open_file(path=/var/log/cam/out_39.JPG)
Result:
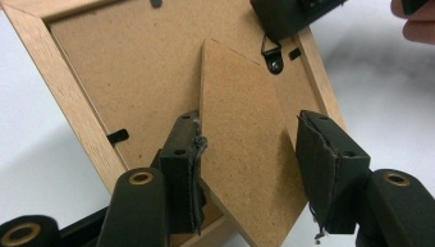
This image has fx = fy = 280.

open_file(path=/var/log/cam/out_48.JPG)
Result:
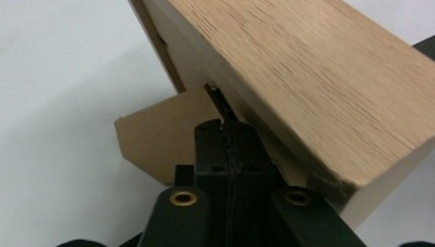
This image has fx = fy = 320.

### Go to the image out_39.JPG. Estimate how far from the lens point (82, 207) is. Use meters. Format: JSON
{"estimate_m": 0.156}

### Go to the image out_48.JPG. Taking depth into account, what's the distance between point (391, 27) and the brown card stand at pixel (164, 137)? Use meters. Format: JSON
{"estimate_m": 0.255}

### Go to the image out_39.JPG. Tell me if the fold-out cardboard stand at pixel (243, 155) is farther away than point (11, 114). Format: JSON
{"estimate": false}

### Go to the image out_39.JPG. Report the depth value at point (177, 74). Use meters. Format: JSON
{"estimate_m": 0.121}

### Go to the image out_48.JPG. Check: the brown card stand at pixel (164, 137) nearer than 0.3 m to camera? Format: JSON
{"estimate": true}

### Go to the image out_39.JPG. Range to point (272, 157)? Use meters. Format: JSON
{"estimate_m": 0.086}

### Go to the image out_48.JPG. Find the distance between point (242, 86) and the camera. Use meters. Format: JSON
{"estimate_m": 0.065}

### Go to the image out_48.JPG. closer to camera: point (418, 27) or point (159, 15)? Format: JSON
{"estimate": "point (159, 15)"}

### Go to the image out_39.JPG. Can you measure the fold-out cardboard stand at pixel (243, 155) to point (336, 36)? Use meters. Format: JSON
{"estimate_m": 0.215}

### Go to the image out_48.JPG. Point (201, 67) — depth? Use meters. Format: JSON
{"estimate_m": 0.109}

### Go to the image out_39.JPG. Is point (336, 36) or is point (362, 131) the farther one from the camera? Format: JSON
{"estimate": "point (336, 36)"}

